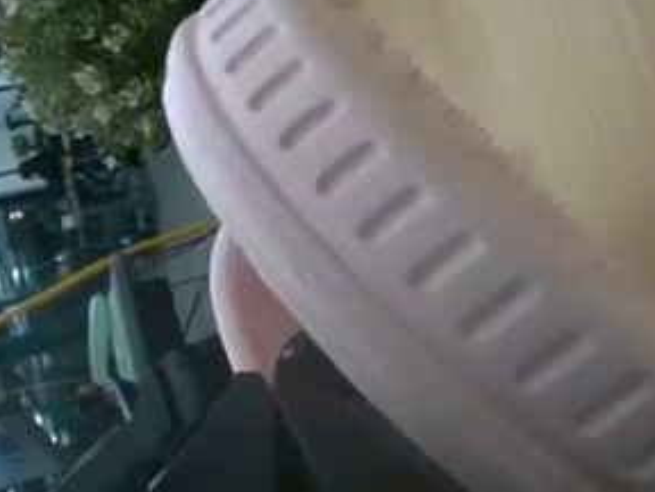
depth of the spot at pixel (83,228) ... 494.6 cm
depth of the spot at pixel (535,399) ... 9.3 cm
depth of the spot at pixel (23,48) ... 46.1 cm
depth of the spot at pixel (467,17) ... 32.2 cm
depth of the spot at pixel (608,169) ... 26.5 cm
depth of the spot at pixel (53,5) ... 45.4 cm
